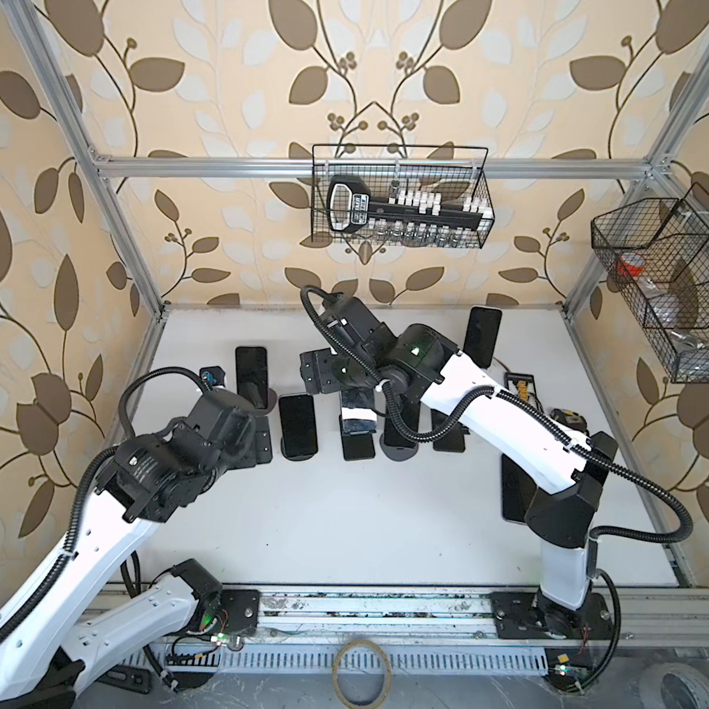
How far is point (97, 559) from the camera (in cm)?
40.5
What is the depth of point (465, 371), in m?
0.50
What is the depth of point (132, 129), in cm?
89.5
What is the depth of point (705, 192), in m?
0.78
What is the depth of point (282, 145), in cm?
92.0
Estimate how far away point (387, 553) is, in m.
0.82
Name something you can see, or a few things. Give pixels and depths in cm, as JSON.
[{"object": "far left black phone", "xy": [251, 369], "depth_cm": 97.3}, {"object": "tape ring roll", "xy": [386, 664], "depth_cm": 70.3}]
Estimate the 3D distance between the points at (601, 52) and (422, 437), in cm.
81.1
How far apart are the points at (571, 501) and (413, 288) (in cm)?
84.8
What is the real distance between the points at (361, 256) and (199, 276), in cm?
45.0
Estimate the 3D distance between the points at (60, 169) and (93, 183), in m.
0.09
